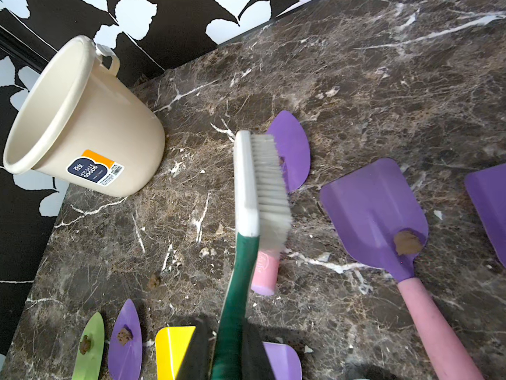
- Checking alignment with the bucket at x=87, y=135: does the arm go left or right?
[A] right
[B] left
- B
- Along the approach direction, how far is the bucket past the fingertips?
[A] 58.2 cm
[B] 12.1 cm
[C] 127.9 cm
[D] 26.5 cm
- D
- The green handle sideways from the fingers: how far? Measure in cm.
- Right: 0.1 cm.
